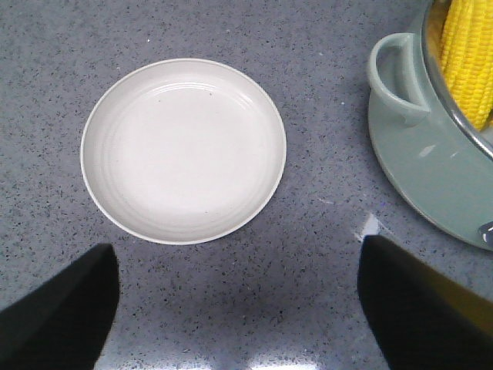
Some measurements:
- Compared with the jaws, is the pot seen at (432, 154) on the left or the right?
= right
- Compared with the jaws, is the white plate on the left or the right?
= left
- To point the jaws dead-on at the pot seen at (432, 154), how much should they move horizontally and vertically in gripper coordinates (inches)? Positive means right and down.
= (5.9, 1.0)
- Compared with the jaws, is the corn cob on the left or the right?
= right
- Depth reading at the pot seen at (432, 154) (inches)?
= 11.5
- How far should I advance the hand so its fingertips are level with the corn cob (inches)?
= 7.9
